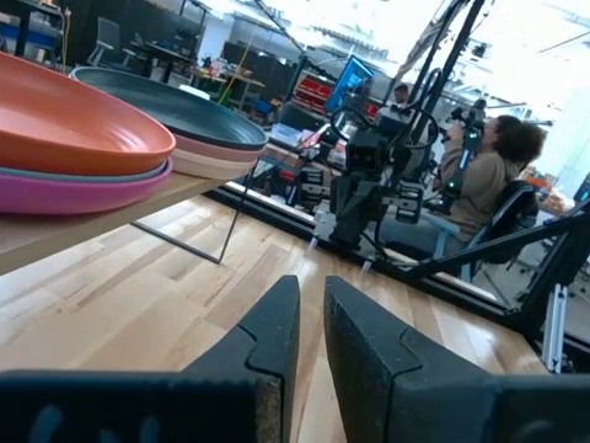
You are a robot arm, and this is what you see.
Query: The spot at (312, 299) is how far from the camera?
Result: approximately 56.5 cm
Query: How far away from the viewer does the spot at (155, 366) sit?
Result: approximately 33.9 cm
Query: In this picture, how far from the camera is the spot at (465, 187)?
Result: approximately 201.7 cm
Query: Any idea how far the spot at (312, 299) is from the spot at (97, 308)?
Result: approximately 28.8 cm
